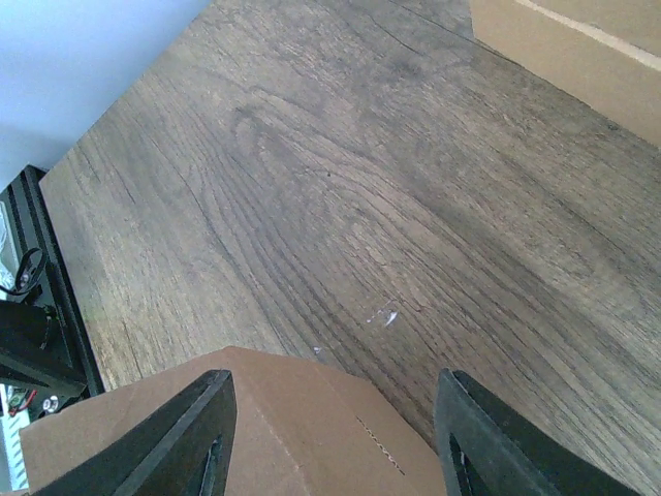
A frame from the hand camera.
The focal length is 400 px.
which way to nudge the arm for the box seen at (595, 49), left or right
I'm going with right.
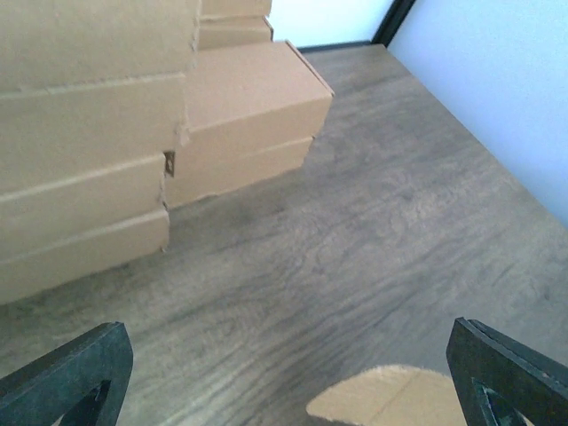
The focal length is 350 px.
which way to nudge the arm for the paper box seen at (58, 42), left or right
I'm going with left.
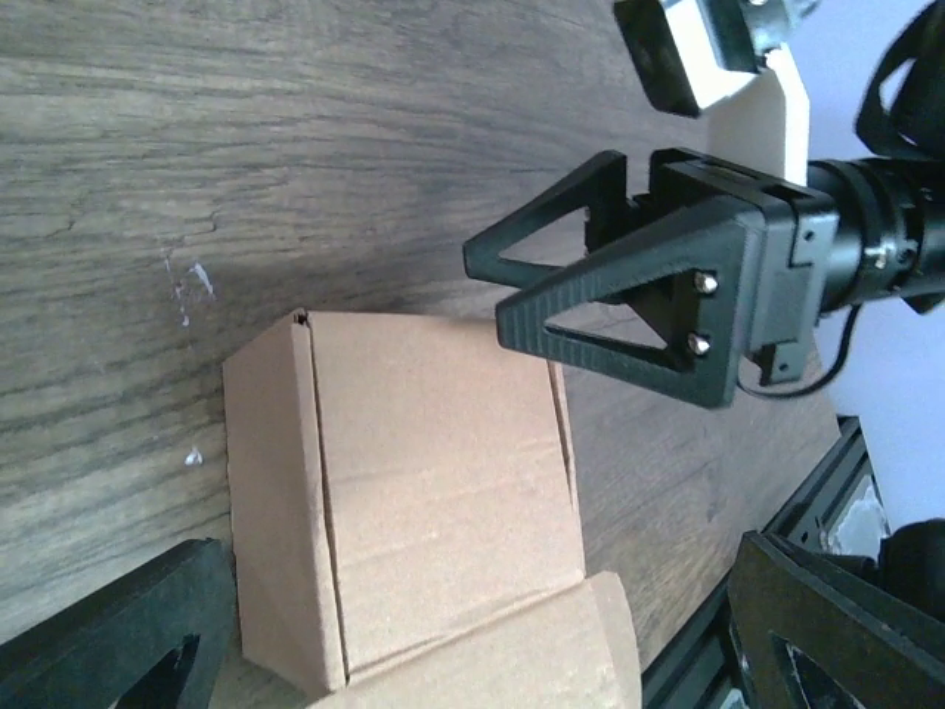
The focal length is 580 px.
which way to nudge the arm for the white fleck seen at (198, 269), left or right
I'm going with left.
